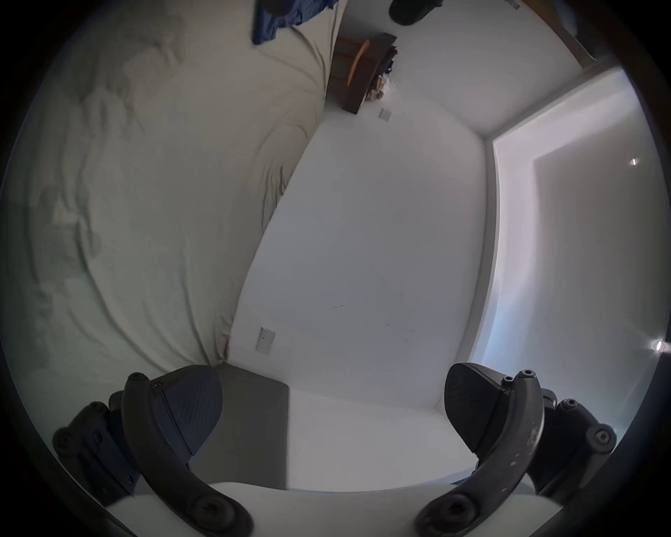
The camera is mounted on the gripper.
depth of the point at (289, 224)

Approximately 131 cm.

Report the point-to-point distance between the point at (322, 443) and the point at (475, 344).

Approximately 145 cm.

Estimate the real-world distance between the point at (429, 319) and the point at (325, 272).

Approximately 93 cm.

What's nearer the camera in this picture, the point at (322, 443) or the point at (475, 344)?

The point at (322, 443).

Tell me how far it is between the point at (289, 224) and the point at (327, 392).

Approximately 124 cm.

